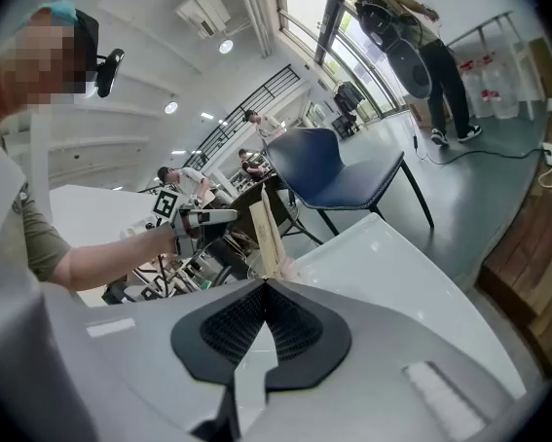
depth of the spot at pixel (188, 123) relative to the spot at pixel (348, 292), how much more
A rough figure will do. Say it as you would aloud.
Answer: Four hundred ninety centimetres
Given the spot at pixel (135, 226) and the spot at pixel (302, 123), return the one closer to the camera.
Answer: The spot at pixel (135, 226)
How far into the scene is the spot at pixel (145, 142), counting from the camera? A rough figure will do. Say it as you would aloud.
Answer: Four hundred seventy-nine centimetres
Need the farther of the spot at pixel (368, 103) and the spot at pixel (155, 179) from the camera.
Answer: The spot at pixel (155, 179)
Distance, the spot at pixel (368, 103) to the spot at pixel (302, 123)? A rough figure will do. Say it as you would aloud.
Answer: Four hundred forty-four centimetres
